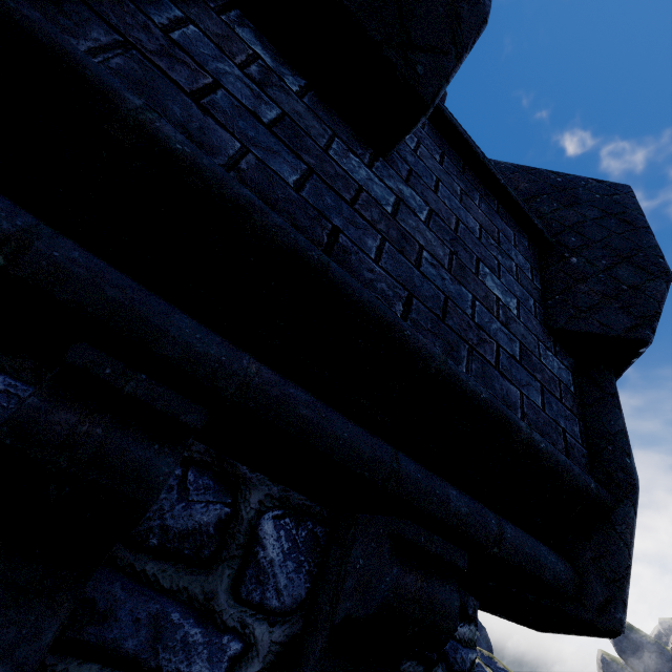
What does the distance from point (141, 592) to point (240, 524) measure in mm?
302

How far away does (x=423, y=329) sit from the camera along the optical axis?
1.26m

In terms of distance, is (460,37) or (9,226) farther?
(460,37)

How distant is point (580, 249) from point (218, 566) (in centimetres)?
281

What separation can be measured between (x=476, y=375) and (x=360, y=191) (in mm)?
870

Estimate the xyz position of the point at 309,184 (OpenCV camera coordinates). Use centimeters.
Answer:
(-9, -52, 115)

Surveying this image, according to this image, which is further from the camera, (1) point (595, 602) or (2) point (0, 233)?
(1) point (595, 602)

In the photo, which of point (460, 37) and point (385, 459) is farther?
point (460, 37)

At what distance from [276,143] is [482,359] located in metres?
1.16

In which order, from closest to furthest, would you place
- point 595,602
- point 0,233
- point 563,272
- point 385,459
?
1. point 0,233
2. point 385,459
3. point 595,602
4. point 563,272

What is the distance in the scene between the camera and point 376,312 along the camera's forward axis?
1035 millimetres

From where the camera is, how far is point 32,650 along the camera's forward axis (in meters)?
0.69

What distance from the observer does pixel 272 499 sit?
1200mm

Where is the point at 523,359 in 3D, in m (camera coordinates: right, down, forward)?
(0.93, 0.12, 1.67)

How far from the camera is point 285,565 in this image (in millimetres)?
1148

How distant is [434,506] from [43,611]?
3.30 feet

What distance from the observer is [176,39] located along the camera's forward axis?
3.35 ft

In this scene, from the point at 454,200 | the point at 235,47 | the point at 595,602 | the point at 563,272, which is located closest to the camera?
the point at 235,47

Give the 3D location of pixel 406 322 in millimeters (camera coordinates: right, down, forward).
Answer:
(255, -47, 1211)

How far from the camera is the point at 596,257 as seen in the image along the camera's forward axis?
2.30 m

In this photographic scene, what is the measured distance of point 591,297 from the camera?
6.82 feet

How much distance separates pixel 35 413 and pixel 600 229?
326 centimetres

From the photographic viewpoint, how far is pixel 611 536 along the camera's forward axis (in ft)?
4.93
